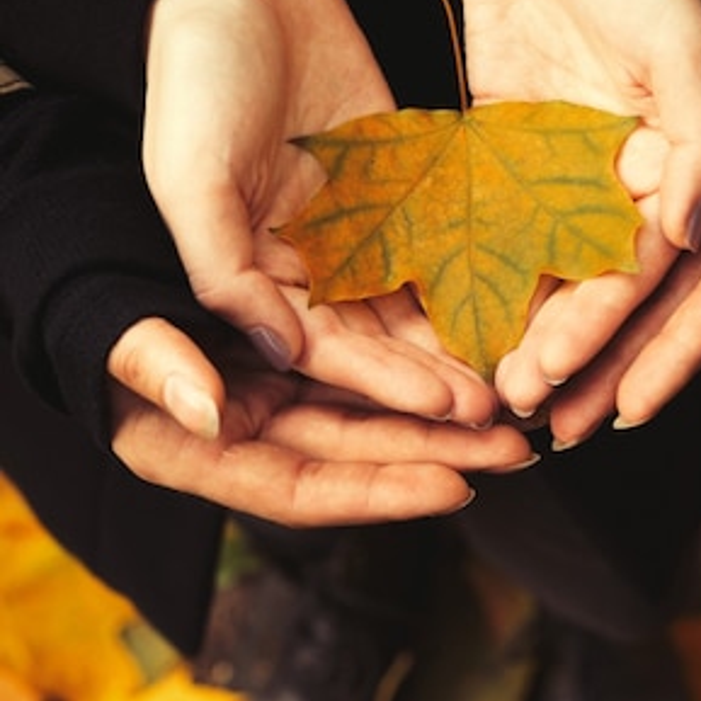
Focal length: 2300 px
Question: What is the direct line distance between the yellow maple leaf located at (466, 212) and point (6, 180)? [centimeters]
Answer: 14.5cm

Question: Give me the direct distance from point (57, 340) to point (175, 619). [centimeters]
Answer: 17.2cm

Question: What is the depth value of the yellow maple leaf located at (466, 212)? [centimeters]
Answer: 73.4cm

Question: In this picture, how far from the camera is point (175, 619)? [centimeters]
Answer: 83.7cm

